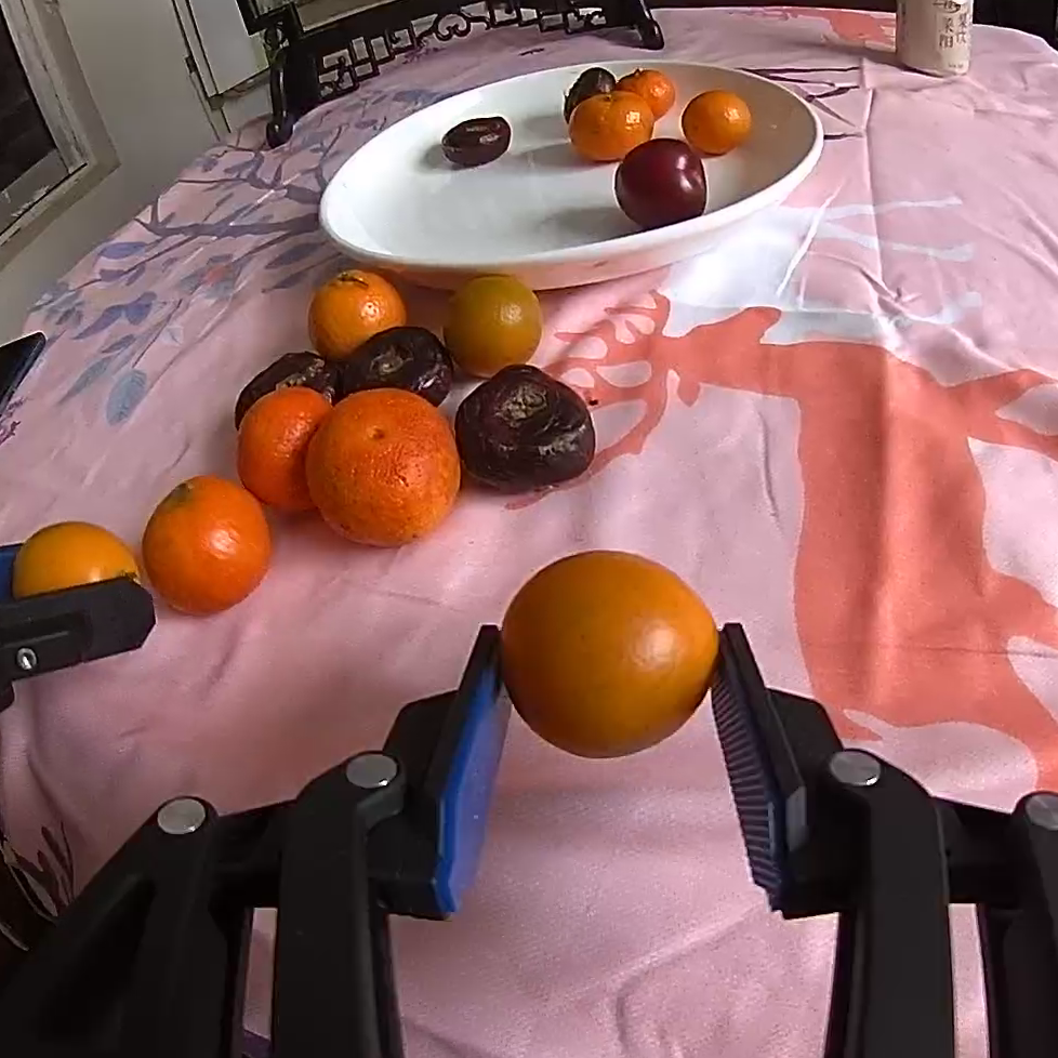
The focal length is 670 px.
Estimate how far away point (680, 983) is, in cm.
10.2
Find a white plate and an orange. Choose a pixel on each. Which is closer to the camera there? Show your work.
White plate: pixel (538, 216), depth ≈ 30.4 cm
Orange: pixel (604, 640), depth ≈ 10.2 cm
Compare the depths: 10.2 < 30.4
Answer: orange
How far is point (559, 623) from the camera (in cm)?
10.5
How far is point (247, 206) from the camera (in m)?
0.42
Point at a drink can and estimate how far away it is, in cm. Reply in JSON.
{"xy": [935, 1], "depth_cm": 37.7}
